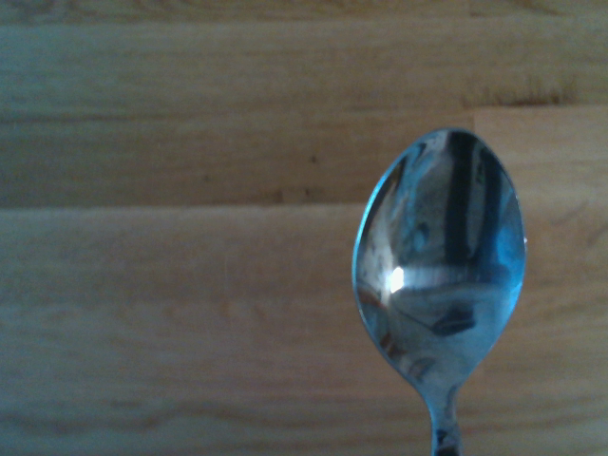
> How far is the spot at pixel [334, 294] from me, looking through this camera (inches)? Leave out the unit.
10.9
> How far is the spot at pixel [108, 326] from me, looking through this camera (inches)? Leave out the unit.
10.9
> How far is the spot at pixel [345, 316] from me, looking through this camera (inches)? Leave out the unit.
10.9
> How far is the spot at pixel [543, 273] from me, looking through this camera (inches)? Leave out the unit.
10.8
